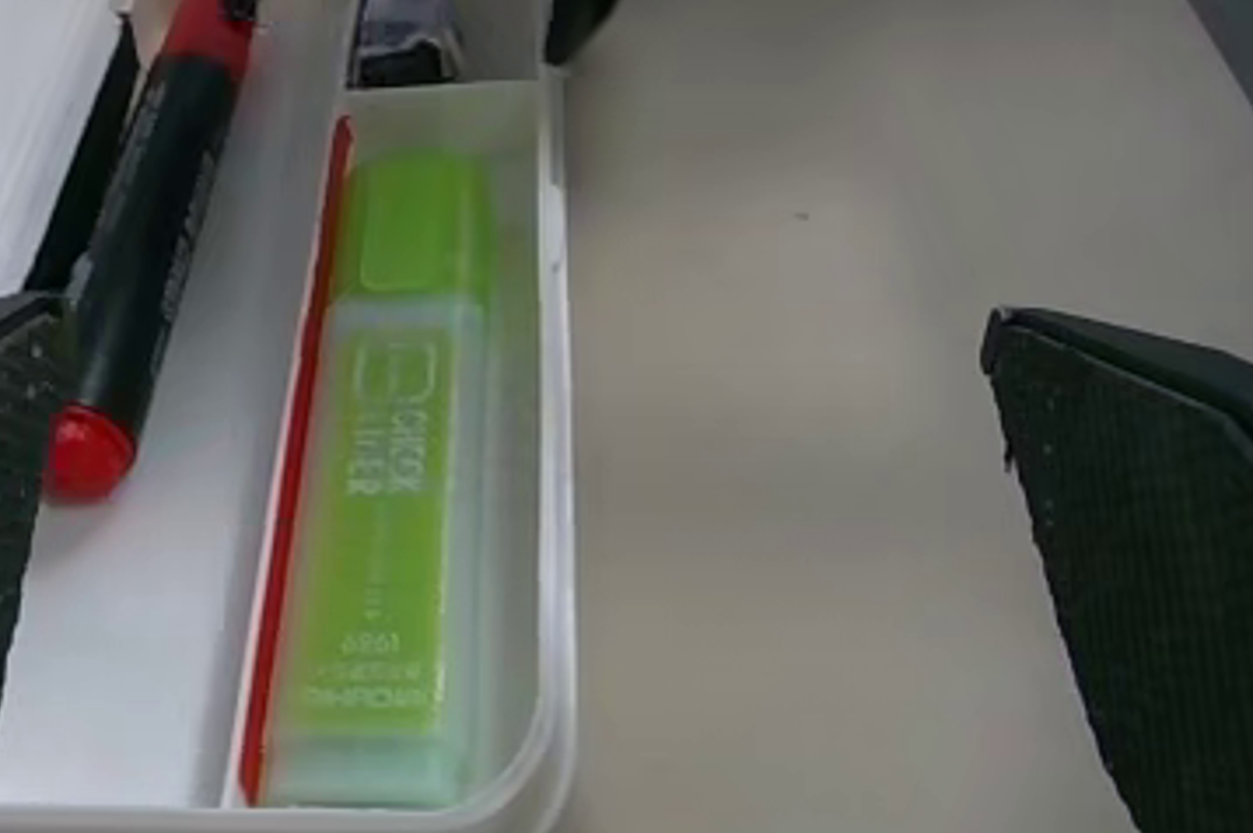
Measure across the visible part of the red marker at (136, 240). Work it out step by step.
True size ~ 1.6 cm
Edge pixels: (96, 228), (190, 256)
Size in pixels = sqrt((190 - 96)**2 + (256 - 228)**2) = 98 px
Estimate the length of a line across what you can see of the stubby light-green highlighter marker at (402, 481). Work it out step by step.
True size ~ 2.6 cm
Edge pixels: (305, 473), (483, 489)
Size in pixels = sqrt((483 - 305)**2 + (489 - 473)**2) = 179 px
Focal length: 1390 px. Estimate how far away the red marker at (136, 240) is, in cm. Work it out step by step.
Depth = focal length * true size / size in pixels = 1390 * 1.6 / 98 = 22.7 cm
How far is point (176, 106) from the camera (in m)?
0.252
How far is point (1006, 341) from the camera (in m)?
0.101
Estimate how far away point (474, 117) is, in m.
0.249
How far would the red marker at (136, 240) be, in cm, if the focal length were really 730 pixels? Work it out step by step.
Depth = focal length * true size / size in pixels = 730 * 1.6 / 98 = 11.9 cm
